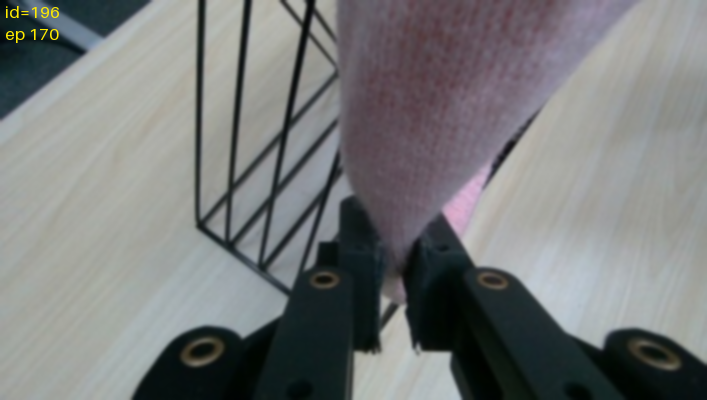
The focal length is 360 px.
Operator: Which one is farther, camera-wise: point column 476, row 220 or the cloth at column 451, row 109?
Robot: Point column 476, row 220.
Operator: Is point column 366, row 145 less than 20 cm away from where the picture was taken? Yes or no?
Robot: Yes.
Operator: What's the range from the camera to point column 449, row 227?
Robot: 9.4 cm.
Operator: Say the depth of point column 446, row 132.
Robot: 6.5 cm.
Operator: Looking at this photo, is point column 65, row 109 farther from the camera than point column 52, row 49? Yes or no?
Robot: No.
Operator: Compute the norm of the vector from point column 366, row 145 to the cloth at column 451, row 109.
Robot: 2.1 cm.
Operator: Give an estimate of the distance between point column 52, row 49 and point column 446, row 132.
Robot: 168.7 cm.
